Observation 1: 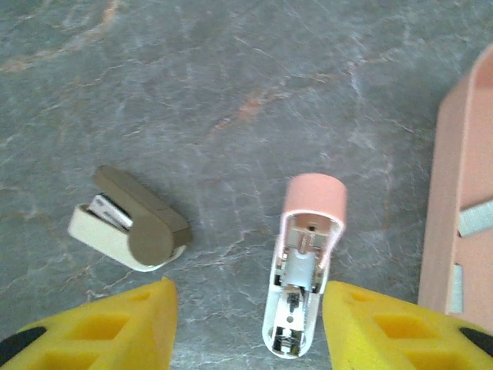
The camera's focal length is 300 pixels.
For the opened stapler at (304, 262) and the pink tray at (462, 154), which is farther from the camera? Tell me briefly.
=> My answer is the opened stapler.
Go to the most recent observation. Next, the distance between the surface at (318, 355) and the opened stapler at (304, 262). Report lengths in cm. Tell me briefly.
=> That's roughly 6.1 cm.
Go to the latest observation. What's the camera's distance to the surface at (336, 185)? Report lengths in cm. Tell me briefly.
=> I'd estimate 10.6 cm.
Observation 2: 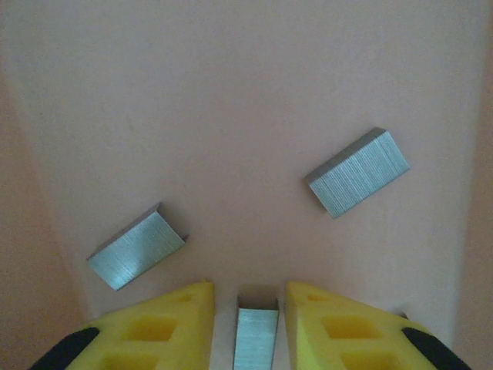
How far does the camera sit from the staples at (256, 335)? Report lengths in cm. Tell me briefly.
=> Roughly 9.0 cm from the viewpoint.
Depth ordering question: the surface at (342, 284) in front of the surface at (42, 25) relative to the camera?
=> no
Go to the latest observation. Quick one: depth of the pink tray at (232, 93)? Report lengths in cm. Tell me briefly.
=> It's roughly 7.4 cm from the lens.
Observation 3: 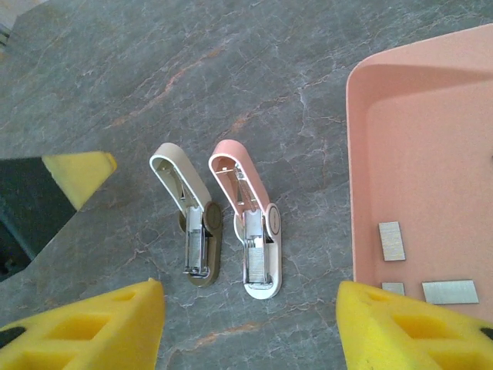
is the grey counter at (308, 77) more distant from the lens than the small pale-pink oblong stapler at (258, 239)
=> yes
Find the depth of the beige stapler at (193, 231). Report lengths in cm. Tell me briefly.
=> About 24.0 cm.
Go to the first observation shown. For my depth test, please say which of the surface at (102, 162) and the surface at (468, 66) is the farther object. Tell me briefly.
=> The more distant is the surface at (102, 162).
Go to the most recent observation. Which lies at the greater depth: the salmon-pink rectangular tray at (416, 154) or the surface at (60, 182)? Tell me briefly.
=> Probably the salmon-pink rectangular tray at (416, 154).
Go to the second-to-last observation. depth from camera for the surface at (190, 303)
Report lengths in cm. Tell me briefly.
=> I'd say 7.5 cm.
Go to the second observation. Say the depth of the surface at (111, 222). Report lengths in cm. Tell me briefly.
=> Depth: 8.3 cm.
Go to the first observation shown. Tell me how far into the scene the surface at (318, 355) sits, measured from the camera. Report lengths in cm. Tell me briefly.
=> Somewhere near 16.6 cm.
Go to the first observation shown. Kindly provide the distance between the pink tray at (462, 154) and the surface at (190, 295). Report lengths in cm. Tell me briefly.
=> ~15.5 cm
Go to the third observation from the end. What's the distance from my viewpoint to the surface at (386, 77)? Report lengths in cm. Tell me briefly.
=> 16.6 cm.
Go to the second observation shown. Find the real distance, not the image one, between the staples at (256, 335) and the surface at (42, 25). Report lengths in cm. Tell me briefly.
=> Around 9.9 cm.
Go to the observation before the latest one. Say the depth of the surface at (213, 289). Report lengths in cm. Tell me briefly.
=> Around 8.7 cm.
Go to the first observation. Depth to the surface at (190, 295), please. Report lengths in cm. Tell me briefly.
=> Looks like 17.8 cm.
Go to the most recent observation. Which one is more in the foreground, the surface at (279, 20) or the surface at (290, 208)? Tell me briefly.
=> That's the surface at (290, 208).
